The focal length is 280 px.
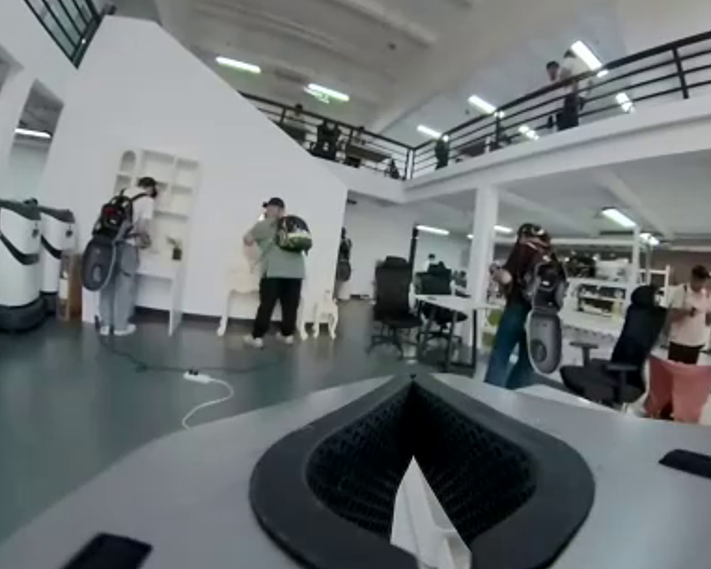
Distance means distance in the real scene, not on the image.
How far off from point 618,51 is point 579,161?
15.245 feet

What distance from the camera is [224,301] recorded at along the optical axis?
137.46 inches

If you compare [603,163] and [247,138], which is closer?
[603,163]

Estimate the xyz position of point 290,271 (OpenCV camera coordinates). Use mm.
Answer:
(-749, -140, 3261)

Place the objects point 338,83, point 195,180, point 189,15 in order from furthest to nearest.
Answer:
point 338,83
point 189,15
point 195,180

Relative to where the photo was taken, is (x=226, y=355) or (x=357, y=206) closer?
(x=226, y=355)

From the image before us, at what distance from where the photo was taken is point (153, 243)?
321.9 cm

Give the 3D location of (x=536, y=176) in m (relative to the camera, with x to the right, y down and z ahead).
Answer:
(2.401, -1.409, 3.088)

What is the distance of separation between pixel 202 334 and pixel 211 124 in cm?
266.2

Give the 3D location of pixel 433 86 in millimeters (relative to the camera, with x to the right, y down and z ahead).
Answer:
(1702, -4578, 5365)

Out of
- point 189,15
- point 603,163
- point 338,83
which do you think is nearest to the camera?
point 603,163

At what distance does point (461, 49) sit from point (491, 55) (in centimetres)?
94.3

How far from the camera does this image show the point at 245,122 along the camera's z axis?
342.8cm

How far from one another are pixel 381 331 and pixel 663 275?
25.610ft

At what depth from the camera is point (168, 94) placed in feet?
9.742

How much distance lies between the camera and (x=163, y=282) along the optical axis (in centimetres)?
333.9

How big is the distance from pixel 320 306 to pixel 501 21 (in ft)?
19.939

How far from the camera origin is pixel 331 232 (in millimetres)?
4157

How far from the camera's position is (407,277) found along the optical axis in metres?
3.967

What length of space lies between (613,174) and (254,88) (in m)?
9.829

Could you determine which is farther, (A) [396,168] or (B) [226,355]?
(A) [396,168]

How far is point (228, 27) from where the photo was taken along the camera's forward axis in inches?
209.58

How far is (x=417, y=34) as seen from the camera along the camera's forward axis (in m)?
4.871
